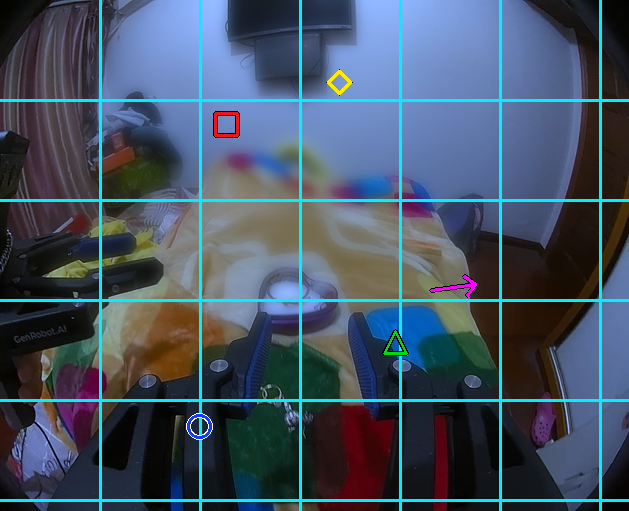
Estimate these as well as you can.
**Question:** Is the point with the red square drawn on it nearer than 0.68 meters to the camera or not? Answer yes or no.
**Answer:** No.

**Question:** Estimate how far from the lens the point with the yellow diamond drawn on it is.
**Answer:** 1.108 meters.

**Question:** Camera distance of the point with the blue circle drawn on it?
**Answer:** 0.047 meters.

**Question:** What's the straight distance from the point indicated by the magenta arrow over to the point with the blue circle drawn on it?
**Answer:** 1.490 meters.

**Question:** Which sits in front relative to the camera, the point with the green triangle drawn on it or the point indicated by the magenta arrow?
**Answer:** The point with the green triangle drawn on it.

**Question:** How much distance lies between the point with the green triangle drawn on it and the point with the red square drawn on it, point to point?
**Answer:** 1.626 meters.

